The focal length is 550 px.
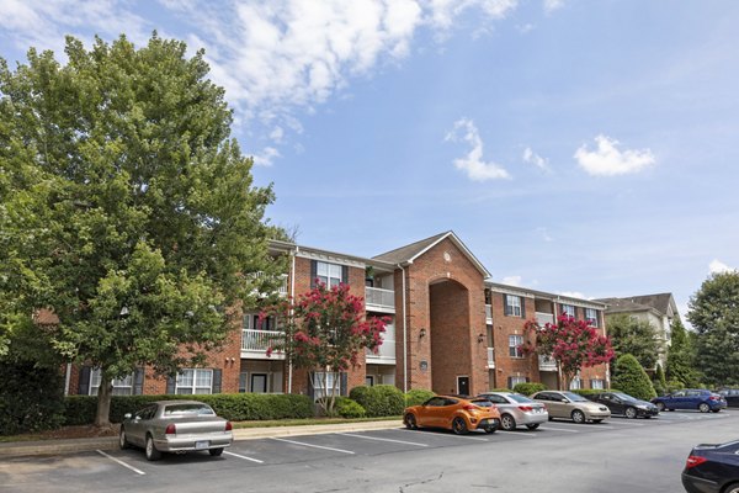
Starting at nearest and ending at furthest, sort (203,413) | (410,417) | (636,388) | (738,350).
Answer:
(203,413) → (410,417) → (636,388) → (738,350)

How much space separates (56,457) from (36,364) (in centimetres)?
333

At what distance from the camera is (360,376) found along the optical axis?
2778 centimetres

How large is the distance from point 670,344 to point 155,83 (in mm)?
60620

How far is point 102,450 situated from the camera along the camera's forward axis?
46.4ft

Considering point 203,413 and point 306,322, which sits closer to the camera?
point 203,413

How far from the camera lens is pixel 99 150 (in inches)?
573

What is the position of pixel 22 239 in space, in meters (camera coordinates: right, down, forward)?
(-6.89, -0.13, 10.84)

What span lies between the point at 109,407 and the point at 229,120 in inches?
399

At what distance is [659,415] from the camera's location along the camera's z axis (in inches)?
1172

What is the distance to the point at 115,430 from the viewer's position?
55.9ft

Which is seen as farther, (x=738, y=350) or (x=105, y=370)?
(x=738, y=350)

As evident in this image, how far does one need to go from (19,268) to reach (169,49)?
8629 mm

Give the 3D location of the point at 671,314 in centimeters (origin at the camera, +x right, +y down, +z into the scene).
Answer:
(3813, 862, 6881)

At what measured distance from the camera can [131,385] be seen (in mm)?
21156

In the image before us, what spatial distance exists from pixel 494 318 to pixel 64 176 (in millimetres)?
26911

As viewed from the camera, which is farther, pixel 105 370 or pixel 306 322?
pixel 306 322

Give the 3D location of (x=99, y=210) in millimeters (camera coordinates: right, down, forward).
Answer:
(-6987, -939, 14102)

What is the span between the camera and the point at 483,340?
33031mm

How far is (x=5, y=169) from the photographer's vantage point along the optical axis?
15742mm

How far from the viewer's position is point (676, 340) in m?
58.3

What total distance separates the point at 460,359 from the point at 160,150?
22.7m

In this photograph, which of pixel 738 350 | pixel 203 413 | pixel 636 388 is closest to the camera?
pixel 203 413
